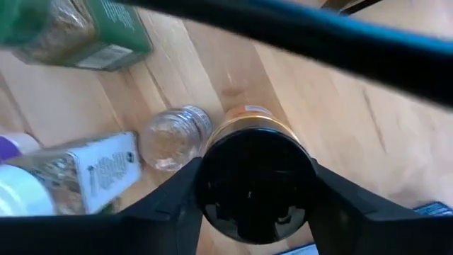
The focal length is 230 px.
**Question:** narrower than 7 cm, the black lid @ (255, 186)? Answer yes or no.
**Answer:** yes

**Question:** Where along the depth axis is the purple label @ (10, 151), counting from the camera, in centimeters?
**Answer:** 19.2 cm

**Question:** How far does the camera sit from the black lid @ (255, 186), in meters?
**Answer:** 0.080 m

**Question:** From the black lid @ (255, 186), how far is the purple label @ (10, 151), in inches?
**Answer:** 8.9 in

